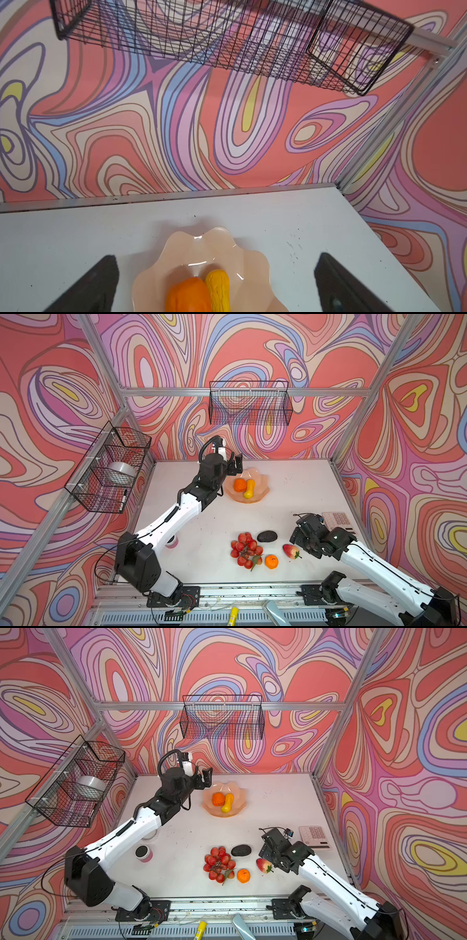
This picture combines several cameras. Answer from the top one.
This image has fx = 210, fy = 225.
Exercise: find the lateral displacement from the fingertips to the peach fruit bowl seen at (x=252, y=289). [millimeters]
right by 76
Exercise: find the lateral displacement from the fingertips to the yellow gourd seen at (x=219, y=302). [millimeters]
right by 11
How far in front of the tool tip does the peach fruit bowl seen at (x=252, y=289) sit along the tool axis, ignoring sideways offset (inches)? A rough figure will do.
7
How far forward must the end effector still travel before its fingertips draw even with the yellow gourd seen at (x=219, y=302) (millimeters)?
140
